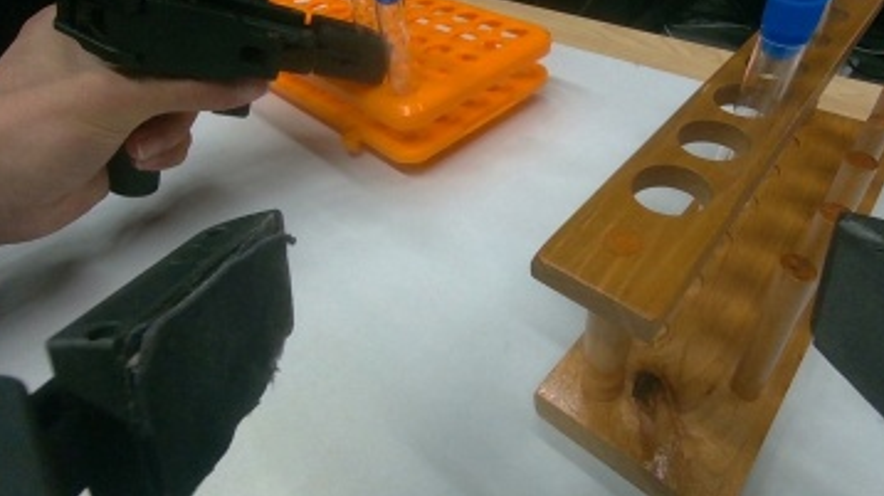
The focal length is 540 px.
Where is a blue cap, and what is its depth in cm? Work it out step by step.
Pixel: (796, 1)
Edges: (767, 3), (818, 20)
Span in pixels = √((818 - 767)² + (20 - 3)²) = 54 px
True span ≈ 1.5 cm
Depth = focal length · true span / span in pixels = 540 · 1.5 / 54 = 15.0 cm
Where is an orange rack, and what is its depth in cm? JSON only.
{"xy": [475, 48], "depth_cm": 32.4}
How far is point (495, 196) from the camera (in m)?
0.290
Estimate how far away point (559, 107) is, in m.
0.355
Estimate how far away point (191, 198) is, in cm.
30.8
